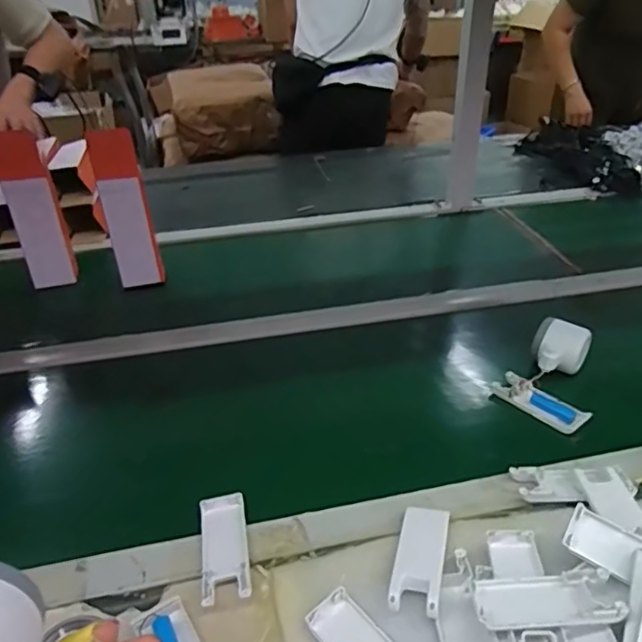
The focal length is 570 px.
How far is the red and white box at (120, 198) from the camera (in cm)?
86.8
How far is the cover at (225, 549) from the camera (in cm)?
49.9
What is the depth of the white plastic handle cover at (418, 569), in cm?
47.6
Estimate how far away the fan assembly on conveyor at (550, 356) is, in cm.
66.4
